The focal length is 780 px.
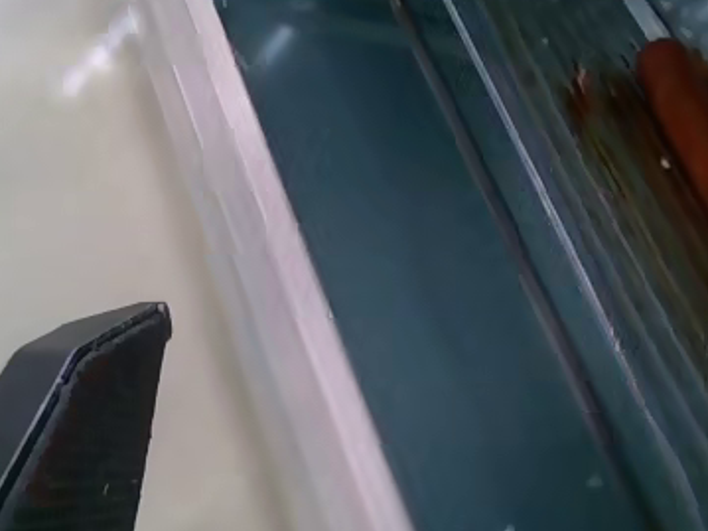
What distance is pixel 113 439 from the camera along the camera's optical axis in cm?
8.0

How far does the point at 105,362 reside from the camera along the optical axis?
0.078 meters

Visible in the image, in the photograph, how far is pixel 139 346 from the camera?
89 millimetres

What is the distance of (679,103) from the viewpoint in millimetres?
287

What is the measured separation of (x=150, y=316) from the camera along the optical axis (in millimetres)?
95

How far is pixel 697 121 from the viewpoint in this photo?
11.03 inches

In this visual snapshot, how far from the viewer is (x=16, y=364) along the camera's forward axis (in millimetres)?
75

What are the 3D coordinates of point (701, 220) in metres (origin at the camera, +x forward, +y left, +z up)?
(0.261, -0.114, 0.015)

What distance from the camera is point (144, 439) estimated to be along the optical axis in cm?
8.9

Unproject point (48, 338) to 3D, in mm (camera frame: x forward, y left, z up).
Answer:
(82, 33, -8)

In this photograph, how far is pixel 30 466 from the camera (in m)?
0.063
